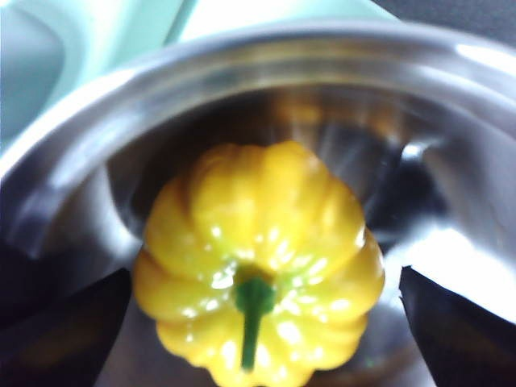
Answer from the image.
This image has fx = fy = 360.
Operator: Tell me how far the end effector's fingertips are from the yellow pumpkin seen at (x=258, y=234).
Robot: 3.7 cm
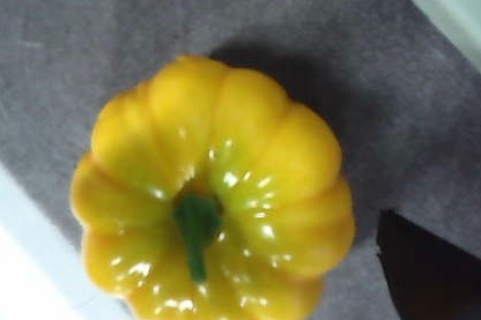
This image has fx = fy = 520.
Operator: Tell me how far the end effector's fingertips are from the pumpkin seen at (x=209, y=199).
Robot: 1.3 cm
